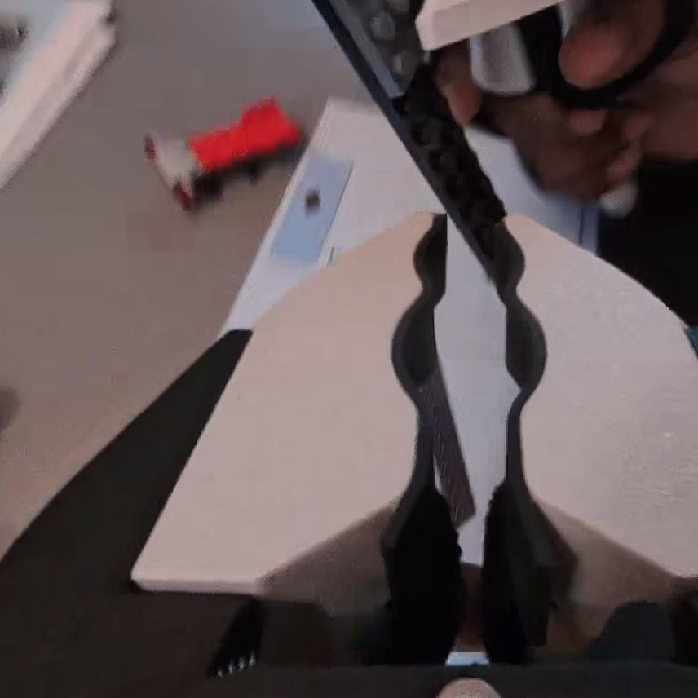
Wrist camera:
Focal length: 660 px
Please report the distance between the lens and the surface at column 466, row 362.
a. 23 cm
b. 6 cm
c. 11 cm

a

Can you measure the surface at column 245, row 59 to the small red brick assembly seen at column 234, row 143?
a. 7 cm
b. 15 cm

a

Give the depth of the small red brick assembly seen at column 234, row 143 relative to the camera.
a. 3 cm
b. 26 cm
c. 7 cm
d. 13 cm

b

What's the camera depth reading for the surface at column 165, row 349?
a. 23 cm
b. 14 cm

a

